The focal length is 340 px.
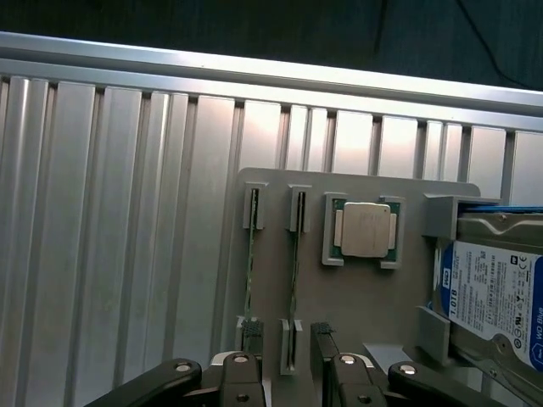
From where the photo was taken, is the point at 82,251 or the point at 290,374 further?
the point at 82,251

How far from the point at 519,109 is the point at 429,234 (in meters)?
0.144

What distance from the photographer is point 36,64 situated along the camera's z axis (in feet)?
0.915

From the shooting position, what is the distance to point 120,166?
28.1 centimetres

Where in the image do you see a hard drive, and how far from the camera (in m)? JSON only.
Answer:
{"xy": [492, 292], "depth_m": 0.204}

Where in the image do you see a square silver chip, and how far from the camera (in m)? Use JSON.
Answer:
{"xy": [366, 231], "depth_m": 0.265}

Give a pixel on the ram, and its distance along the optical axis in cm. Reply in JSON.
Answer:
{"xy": [295, 268], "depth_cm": 26.7}

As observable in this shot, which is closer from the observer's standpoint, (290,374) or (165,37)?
(290,374)

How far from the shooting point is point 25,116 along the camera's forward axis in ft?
0.916

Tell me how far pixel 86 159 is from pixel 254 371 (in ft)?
0.838

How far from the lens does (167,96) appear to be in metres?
0.283

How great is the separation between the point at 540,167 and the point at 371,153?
15.1cm

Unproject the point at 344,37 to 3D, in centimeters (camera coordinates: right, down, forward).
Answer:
(25.6, -58.7, 114.7)

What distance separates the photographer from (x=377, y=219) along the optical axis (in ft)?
0.870

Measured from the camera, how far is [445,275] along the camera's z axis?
0.256 metres

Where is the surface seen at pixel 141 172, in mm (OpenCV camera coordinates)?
(-110, -30, 283)

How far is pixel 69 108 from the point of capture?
28.0 cm

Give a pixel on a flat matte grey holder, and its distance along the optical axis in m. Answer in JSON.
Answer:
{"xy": [356, 298], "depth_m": 0.277}

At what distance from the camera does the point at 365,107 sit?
0.945 feet

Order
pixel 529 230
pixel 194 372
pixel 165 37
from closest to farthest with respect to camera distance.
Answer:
pixel 194 372 → pixel 529 230 → pixel 165 37

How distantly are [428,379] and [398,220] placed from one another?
0.193m
